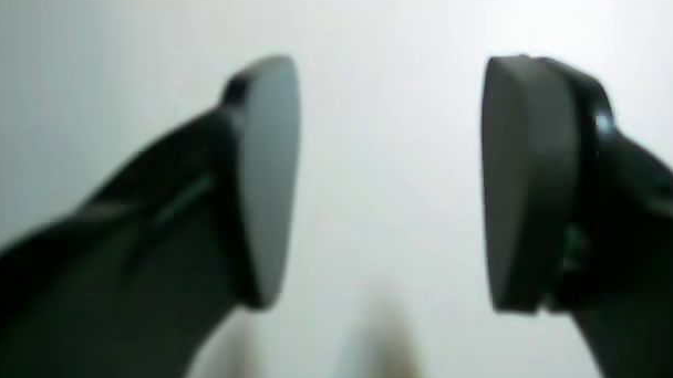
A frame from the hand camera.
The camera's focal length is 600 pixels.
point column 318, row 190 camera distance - 8.5 inches
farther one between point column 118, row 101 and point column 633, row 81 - Point column 118, row 101
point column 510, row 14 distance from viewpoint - 8.3 inches
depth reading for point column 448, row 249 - 8.1 inches
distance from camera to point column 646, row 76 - 7.9 inches
